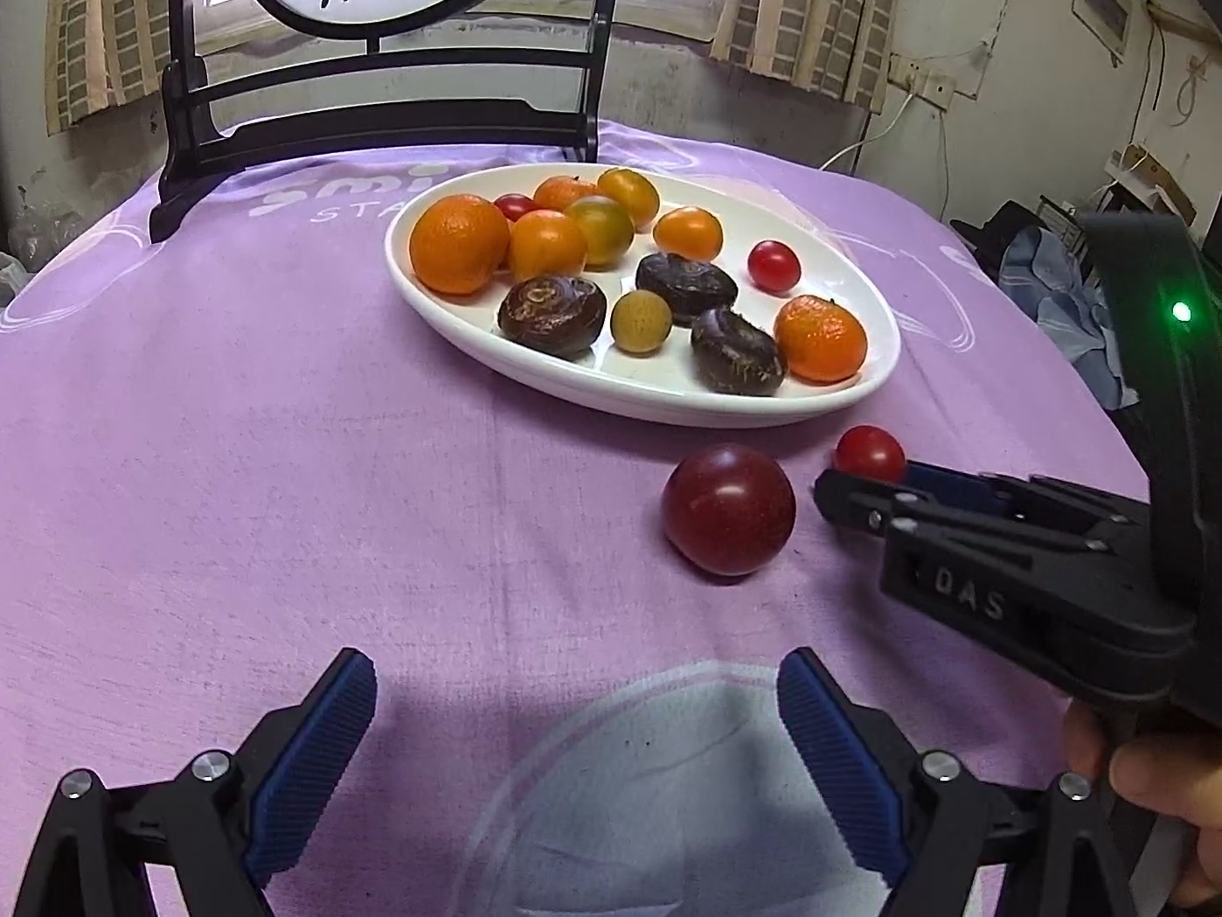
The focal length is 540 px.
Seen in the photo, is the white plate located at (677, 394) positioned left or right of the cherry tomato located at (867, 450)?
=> left
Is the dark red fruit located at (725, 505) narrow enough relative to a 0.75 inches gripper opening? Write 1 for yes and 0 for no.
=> 0
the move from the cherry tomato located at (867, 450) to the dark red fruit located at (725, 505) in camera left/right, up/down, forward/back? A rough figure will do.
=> left 3 inches, down 1 inch, back 1 inch
